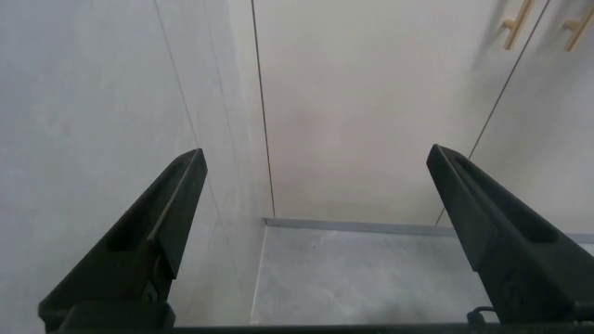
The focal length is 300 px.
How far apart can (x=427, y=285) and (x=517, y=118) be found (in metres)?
0.430

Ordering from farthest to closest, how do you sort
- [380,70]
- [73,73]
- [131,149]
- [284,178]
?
[284,178] → [380,70] → [131,149] → [73,73]

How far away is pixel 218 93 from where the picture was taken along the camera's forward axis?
1.237 feet

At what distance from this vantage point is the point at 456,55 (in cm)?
44.2

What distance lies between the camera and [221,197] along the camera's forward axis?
16.37 inches

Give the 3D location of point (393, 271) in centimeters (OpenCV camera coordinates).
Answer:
(24.7, 25.3, 75.3)

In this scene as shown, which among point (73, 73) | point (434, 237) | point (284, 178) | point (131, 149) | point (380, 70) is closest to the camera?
point (73, 73)

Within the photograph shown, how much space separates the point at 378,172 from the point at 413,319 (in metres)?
0.367

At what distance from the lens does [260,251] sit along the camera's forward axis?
0.759m

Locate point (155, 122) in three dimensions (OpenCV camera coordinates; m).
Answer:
(-0.109, -0.038, 0.238)

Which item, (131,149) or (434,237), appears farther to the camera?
(434,237)

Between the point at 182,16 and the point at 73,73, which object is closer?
the point at 73,73

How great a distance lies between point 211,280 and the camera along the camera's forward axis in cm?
39.1

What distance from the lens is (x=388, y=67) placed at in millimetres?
460

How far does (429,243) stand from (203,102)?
28.15 inches

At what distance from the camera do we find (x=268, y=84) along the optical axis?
19.32 inches

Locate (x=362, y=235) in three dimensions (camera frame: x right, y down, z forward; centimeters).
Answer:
(18.7, 17.8, 83.0)

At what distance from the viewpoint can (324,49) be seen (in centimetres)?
44.5

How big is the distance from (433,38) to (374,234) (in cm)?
54.6

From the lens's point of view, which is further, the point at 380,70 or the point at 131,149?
the point at 380,70

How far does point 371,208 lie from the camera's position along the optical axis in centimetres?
69.9

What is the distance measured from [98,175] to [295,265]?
2.102 feet

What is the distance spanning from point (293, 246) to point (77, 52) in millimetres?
703
